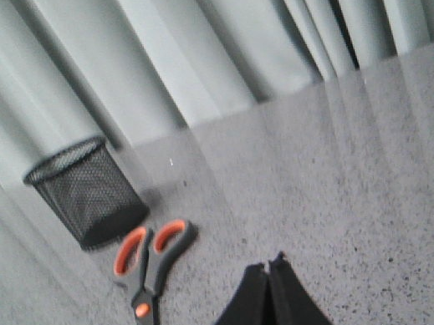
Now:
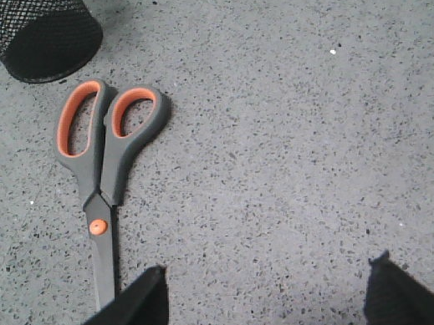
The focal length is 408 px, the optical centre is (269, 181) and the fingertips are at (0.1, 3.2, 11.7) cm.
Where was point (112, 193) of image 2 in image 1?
[153, 286]
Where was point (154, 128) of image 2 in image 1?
[184, 241]
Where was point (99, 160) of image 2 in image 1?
[144, 270]
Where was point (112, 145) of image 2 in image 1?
[154, 258]
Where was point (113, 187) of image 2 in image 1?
[154, 282]
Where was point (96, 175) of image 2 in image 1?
[141, 278]
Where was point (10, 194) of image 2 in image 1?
[76, 315]
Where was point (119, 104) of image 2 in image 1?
[158, 235]
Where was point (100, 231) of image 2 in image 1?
[144, 313]
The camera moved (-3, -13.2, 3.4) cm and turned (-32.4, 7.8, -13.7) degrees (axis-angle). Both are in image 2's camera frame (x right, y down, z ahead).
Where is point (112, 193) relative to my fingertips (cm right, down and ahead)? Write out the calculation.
Same point in image 1: (153, 286)
Lens distortion: small
Corrected for the turn = (153, 286) rotated by (32.4, -7.8, 13.7) degrees = (89, 8)
Shift in y = 8 - 193 = -185 px
Pixels from centre = 8 - 181 = -173 px
Depth = (focal length * move down - pixels from centre * move ahead) / shift = (408 * (-13.2) - (-173) * 3.4) / (-185) = (-5385.6 - (-588.2)) / (-185) = -4797.4 / (-185) = 25.9 cm
Right of the camera = (x - centre x) * depth / focal length = (112 - 269) * 25.9 / 408 = -10.0 cm
Down from the camera = (y - centre y) * depth / focal length = (193 - 181) * 25.9 / 408 = 0.8 cm
Offset = (right, down, depth) - fingertips = (-10.0, 0.8, 25.9) - (0.1, 3.2, 11.7) = (-10.1, -2.4, 14.2) cm
Is that point where the fingertips would close? no
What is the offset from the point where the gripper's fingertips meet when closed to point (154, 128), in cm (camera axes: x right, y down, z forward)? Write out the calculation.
Same point in image 1: (184, 241)
Lens distortion: small
Corrected for the turn = (184, 241) rotated by (32.4, -7.8, 13.7) degrees = (128, -36)
Shift in y = -36 - 128 = -164 px
Pixels from centre = -36 - 181 = -217 px
Depth = (focal length * move down - pixels from centre * move ahead) / shift = (408 * (-13.2) - (-217) * 3.4) / (-164) = (-5385.6 - (-737.8)) / (-164) = -4647.8 / (-164) = 28.3 cm
Right of the camera = (x - centre x) * depth / focal length = (154 - 269) * 28.3 / 408 = -8.0 cm
Down from the camera = (y - centre y) * depth / focal length = (128 - 181) * 28.3 / 408 = -3.7 cm
Offset = (right, down, depth) - fingertips = (-8.0, -3.7, 28.3) - (0.1, 3.2, 11.7) = (-8.1, -6.9, 16.6) cm
Is that point where the fingertips would close? no
